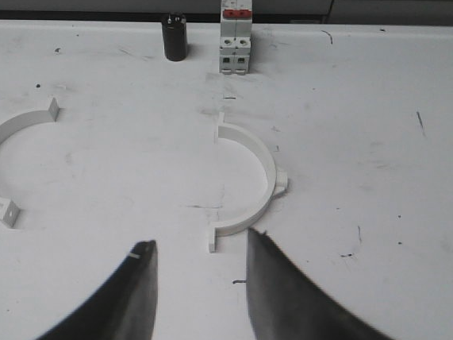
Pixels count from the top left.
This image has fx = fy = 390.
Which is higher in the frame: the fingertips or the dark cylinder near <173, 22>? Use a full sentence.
In the frame, the dark cylinder near <173, 22> appears higher than the fingertips.

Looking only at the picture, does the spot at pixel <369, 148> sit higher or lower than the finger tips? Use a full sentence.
The spot at pixel <369, 148> is higher in the picture.

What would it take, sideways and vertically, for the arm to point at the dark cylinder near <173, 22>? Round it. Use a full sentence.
In the plane perpendicular to the gripper's axis, the tool must move to align with the dark cylinder near <173, 22> by 3 cm to the left and 6 cm up.

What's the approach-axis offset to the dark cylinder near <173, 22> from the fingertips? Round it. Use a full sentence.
Projected onto the approach axis, the distance from the fingertips to the dark cylinder near <173, 22> comes to 39 cm.

